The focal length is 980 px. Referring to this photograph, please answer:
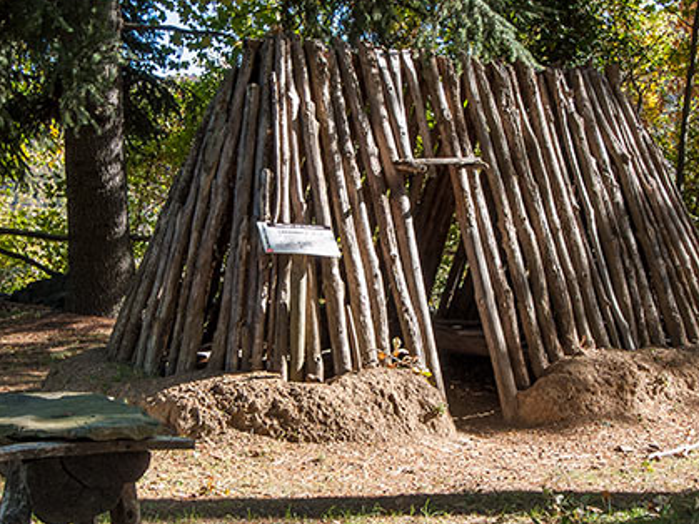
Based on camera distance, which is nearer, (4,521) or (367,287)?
(4,521)

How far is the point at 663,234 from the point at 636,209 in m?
0.38

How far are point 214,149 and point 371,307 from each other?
156 cm

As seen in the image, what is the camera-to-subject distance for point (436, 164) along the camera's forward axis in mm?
7303

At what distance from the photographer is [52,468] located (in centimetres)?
319

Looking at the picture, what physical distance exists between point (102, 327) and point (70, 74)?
291 cm

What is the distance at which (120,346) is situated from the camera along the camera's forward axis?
7.06 meters

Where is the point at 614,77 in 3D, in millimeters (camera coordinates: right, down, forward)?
(2395, -1661, 8894)

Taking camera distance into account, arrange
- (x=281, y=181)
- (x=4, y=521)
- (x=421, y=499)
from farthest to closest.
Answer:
(x=281, y=181) > (x=421, y=499) > (x=4, y=521)

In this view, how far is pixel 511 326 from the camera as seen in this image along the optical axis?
732 centimetres

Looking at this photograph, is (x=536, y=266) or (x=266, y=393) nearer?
(x=266, y=393)

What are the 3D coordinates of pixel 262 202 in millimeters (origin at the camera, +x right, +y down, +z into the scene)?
(-565, -385, 6428)

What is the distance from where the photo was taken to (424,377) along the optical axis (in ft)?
22.0

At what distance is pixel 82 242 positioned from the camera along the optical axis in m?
10.0

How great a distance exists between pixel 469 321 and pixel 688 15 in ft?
23.6

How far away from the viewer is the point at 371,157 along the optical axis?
7.12 m

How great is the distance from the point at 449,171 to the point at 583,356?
1726mm

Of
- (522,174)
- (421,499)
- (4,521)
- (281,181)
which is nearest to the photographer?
(4,521)

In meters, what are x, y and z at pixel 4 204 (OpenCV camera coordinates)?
(-7.51, -1.25, 21.49)

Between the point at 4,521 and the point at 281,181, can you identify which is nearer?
the point at 4,521

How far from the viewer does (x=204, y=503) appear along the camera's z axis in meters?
5.00

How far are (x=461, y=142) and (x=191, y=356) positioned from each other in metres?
2.71

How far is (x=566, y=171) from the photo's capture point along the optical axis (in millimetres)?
8085
